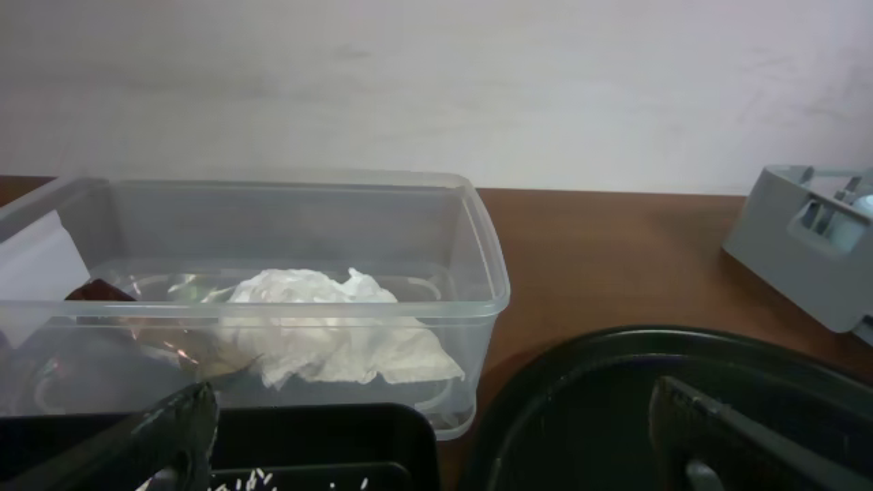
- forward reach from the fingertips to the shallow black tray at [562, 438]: 13.0cm
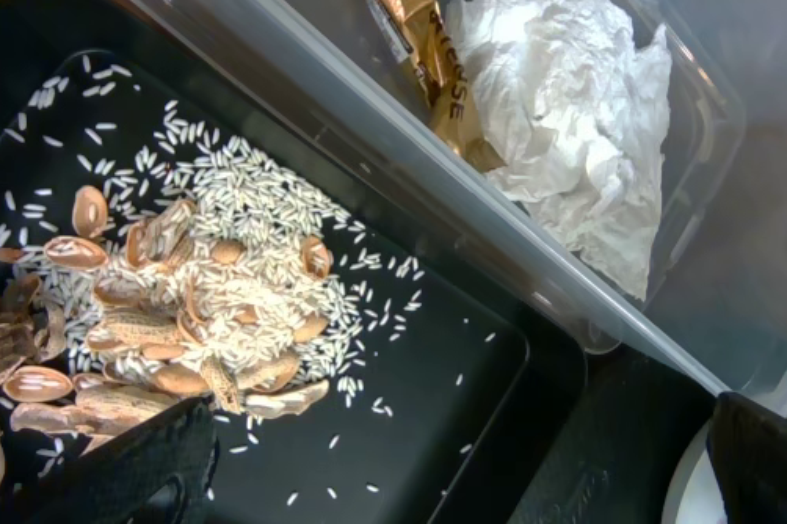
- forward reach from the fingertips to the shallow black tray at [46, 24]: 11.8cm
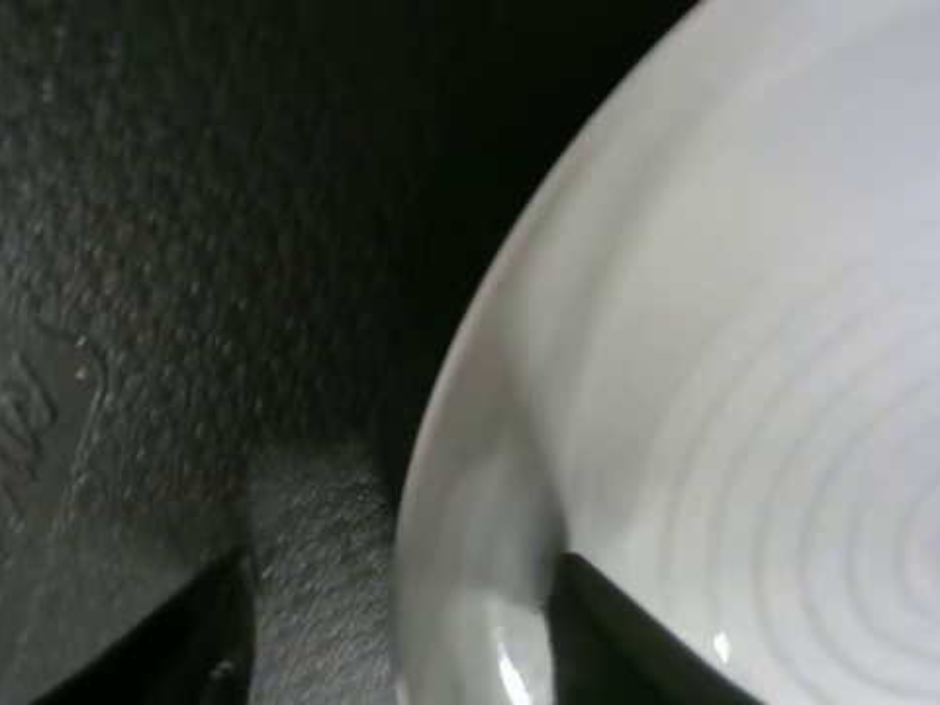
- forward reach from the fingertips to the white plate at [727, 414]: 1.1cm
